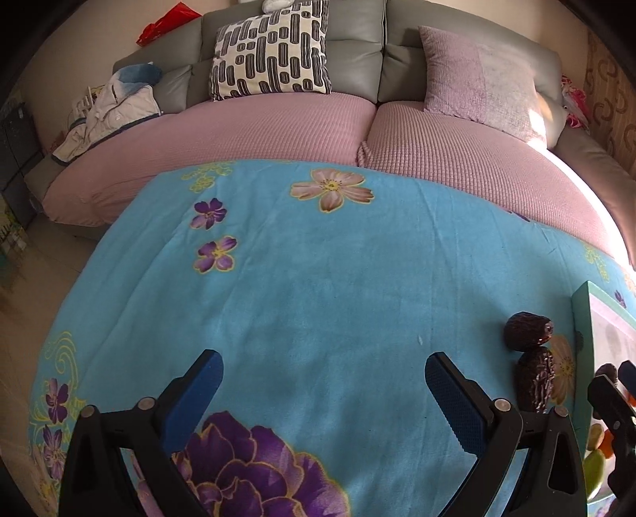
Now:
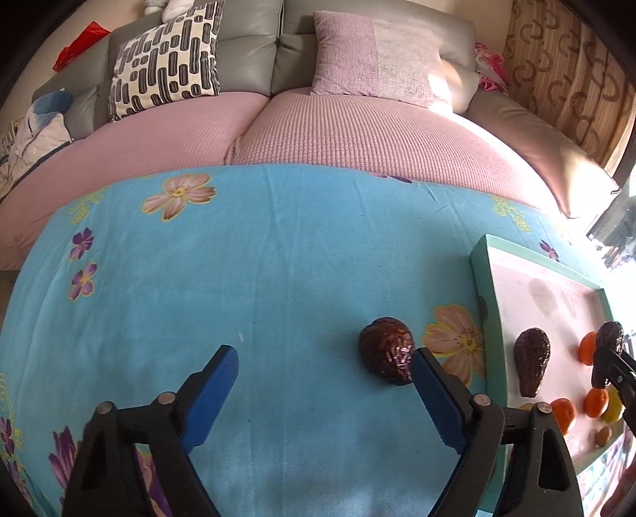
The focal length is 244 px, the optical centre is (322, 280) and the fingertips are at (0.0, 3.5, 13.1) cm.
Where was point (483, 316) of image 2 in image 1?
[578, 348]
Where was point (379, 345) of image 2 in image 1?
[528, 364]
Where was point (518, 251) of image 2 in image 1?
[604, 298]
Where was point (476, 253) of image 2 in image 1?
[579, 295]
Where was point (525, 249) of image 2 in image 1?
[609, 297]
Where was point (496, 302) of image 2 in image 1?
[592, 338]
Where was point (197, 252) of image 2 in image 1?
[369, 252]
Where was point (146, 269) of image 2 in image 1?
[310, 257]
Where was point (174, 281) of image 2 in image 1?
[347, 276]
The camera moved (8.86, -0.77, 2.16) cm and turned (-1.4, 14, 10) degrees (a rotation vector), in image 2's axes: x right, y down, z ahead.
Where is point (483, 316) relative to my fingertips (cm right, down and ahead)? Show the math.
Same point in image 1: (578, 348)
Lens distortion: too large to triangulate
Depth by eye ≈ 16.7 cm
Right of the camera ≈ 13.2 cm
Down from the camera ≈ 3.0 cm
From the fingertips = (right, down, depth) − fingertips = (13.2, 3.0, 16.7) − (0.0, 3.5, 13.1) = (13.2, -0.5, 3.6) cm
Would closing now pinch that exact spot? no
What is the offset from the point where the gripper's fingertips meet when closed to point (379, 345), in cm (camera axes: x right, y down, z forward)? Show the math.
Same point in image 1: (528, 364)
Lens distortion: too large to triangulate
Depth by eye ≈ 13.7 cm
Right of the camera ≈ 3.3 cm
Down from the camera ≈ 3.8 cm
From the fingertips = (right, down, depth) − fingertips = (3.3, 3.8, 13.7) − (0.0, 3.5, 13.1) = (3.3, 0.3, 0.6) cm
Would closing now pinch that exact spot? maybe
